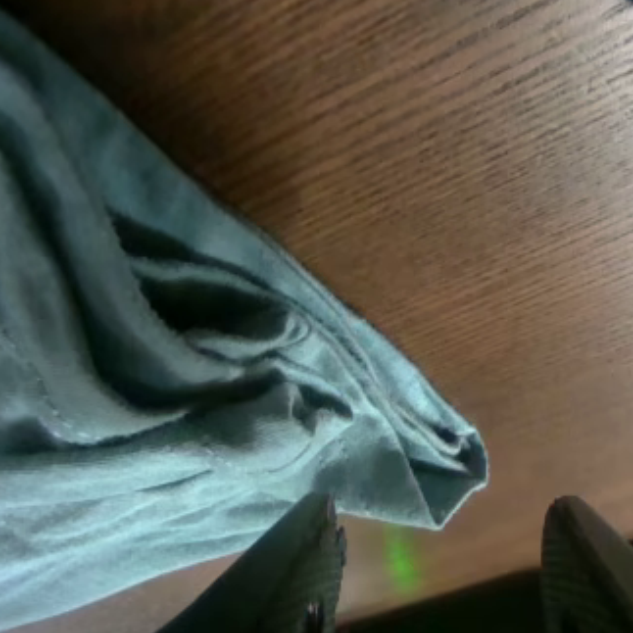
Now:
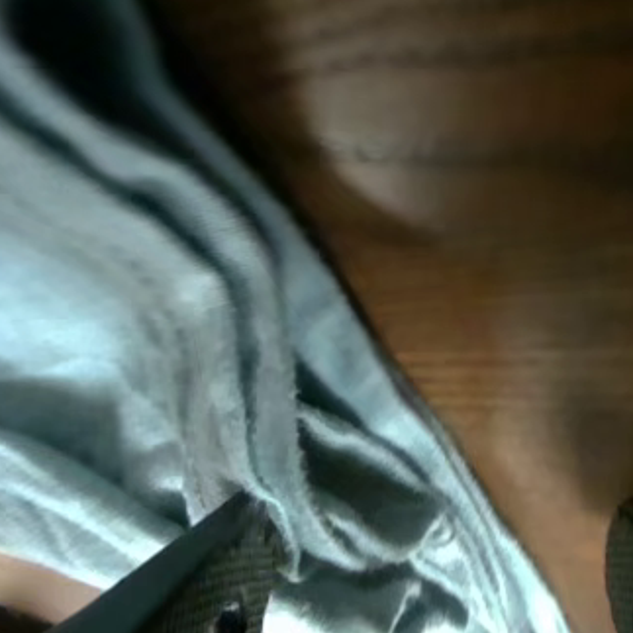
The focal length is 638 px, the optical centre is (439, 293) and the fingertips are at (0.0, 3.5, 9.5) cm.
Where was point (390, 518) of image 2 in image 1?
[249, 325]
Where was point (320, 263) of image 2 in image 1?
[81, 78]
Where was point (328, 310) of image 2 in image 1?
[110, 131]
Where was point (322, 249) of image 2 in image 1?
[75, 63]
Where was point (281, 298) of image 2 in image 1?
[57, 127]
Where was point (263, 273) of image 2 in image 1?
[26, 104]
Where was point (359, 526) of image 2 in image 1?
[223, 339]
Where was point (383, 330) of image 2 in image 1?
[171, 146]
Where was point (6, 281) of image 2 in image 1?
out of view
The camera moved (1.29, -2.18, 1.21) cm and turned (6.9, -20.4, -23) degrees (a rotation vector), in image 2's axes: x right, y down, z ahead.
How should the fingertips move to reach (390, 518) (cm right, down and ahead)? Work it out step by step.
Same point in image 1: (249, 325)
Lens distortion: small
Corrected for the turn = (249, 325) rotated by (-6.9, 20.4, 23) degrees = (463, 368)
Disparity in y = 368 − 518 = -150 px
Pixels from centre = 368 − 293 = 75 px
Depth = (focal length × move down − pixels from centre × move ahead) / disparity = (638 × (-2.18) − 75 × 1.21) / (-150) = (-1390.84 − 90.75) / (-150) = -1481.59 / (-150) = 9.9 cm
Right of the camera = (x − centre x) × depth / focal length = (390 − 439) × 9.9 / 638 = -0.8 cm
Down from the camera = (y − centre y) × depth / focal length = (518 − 293) × 9.9 / 638 = 3.5 cm
Offset = (right, down, depth) − fingertips = (-0.8, 3.5, 9.9) − (0.0, 3.5, 9.5) = (-0.8, 0.0, 0.4) cm
Is that point where the fingertips would close? yes
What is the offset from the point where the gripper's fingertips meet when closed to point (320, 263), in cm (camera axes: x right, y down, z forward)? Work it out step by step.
Same point in image 1: (81, 78)
Lens distortion: small
Corrected for the turn = (81, 78) rotated by (-6.9, 20.4, 23) degrees = (421, 112)
Disparity in y = 112 − 263 = -151 px
Pixels from centre = 112 − 293 = -181 px
Depth = (focal length × move down − pixels from centre × move ahead) / disparity = (638 × (-2.18) − (-181) × 1.21) / (-151) = (-1390.84 − (-219.01)) / (-151) = -1171.83 / (-151) = 7.8 cm
Right of the camera = (x − centre x) × depth / focal length = (320 − 439) × 7.8 / 638 = -1.5 cm
Down from the camera = (y − centre y) × depth / focal length = (263 − 293) × 7.8 / 638 = -0.4 cm
Offset = (right, down, depth) − fingertips = (-1.5, -0.4, 7.8) − (0.0, 3.5, 9.5) = (-1.5, -3.9, -1.7) cm
Is that point where the fingertips would close? no
